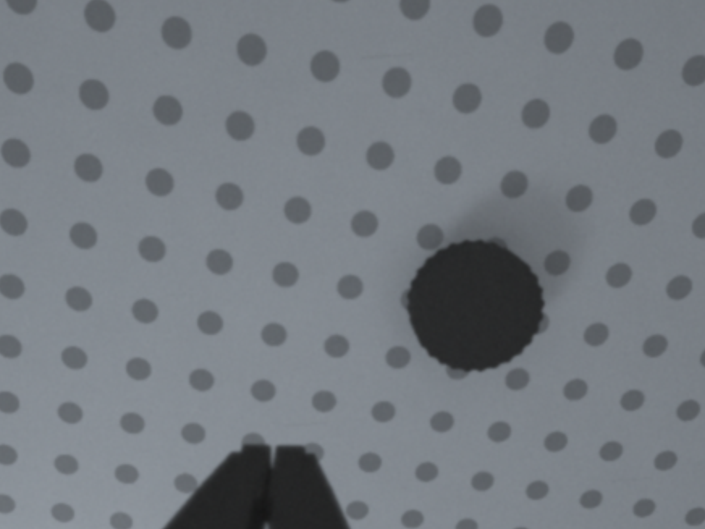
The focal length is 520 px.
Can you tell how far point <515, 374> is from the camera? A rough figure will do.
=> Close to 222 millimetres.
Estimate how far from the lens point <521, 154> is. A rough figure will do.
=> About 197 millimetres from the camera.
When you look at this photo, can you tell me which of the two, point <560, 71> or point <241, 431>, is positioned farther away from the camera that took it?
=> My answer is point <241, 431>.
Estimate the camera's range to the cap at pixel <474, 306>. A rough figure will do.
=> Maybe 199 millimetres.
